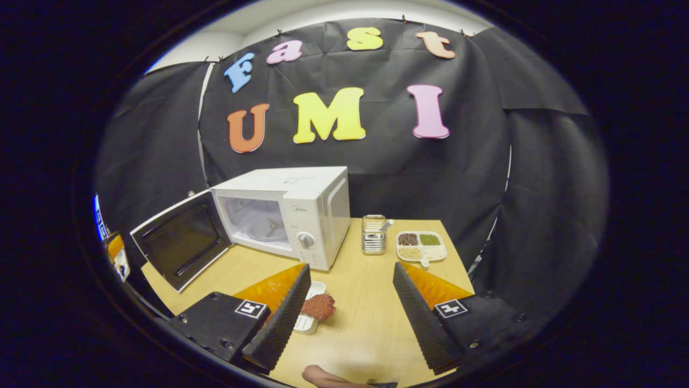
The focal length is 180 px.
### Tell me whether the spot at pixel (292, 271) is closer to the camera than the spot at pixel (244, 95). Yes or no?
Yes

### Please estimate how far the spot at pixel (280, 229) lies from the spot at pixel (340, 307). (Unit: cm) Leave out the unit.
39.1

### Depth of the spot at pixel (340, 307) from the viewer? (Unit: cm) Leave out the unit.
32.3

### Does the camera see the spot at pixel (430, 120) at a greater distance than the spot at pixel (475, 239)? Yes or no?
No

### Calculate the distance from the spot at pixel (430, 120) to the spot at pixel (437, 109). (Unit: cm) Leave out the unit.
7.0

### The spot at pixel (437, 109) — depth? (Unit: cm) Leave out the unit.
56.6

